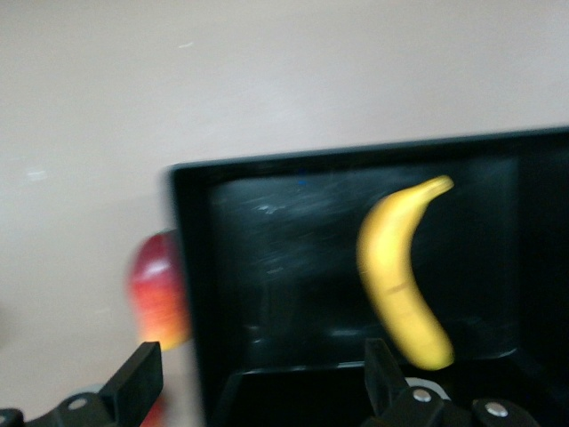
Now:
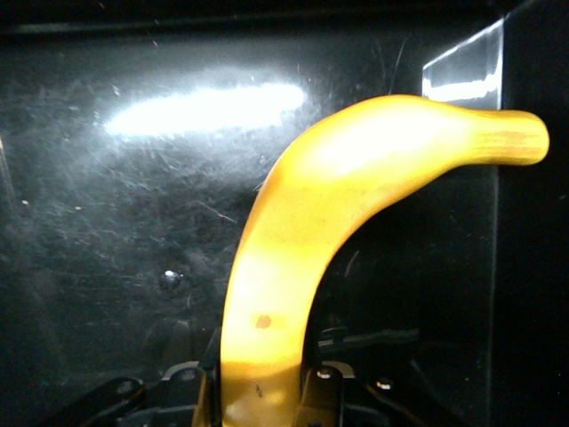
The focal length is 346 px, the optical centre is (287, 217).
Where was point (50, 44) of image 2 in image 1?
[325, 167]
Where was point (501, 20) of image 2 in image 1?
[517, 154]
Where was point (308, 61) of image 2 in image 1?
[432, 171]
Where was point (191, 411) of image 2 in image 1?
on the gripper
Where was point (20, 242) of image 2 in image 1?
[302, 248]
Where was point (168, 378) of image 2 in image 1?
on the gripper
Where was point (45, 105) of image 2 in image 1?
[320, 191]
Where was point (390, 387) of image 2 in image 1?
on the gripper
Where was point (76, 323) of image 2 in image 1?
[323, 284]
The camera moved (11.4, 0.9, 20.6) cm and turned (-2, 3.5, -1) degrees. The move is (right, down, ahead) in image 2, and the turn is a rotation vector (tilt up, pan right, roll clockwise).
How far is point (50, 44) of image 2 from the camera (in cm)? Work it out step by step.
Same point in image 1: (325, 167)
Lens distortion: small
With the camera's turn undone = (325, 167) rotated by (2, -3.5, 1) degrees = (305, 155)
Shift in x = 305 - 50 = 255 px
Pixels from centre = 305 - 287 = 18 px
Depth = (focal length * move right - pixels from centre * move ahead) / shift = (346 * 11.4 - 18 * 20.6) / 255 = (3944.4 - 370.8) / 255 = 3573.6 / 255 = 14.0 cm
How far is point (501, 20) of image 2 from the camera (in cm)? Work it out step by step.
Same point in image 1: (517, 154)
Lens distortion: small
With the camera's turn undone = (517, 154) rotated by (2, -3.5, 1) degrees = (490, 148)
Shift in y = 148 - 20 = 128 px
Pixels from centre = 148 - 217 = -69 px
Depth = (focal length * move down - pixels from centre * move ahead) / shift = (346 * 0.9 - (-69) * 20.6) / 128 = (311.4 - (-1421.4)) / 128 = 1732.8 / 128 = 13.5 cm
